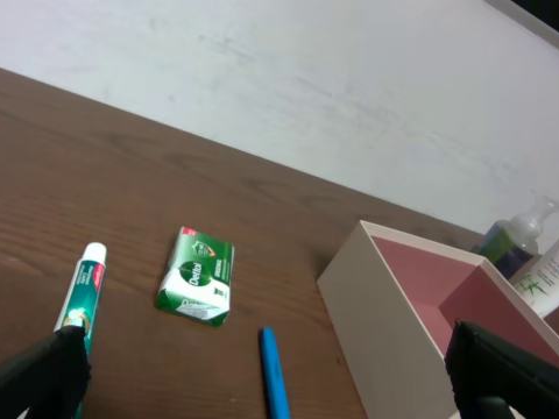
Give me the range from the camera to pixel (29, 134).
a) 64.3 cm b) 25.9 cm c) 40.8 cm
c
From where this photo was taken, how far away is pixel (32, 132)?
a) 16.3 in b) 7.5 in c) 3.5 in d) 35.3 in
a
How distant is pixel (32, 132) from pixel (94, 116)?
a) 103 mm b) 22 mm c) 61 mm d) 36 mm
a
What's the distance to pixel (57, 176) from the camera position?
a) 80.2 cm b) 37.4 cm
b
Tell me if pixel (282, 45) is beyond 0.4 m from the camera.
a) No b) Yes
b
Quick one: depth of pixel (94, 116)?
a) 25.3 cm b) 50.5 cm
b
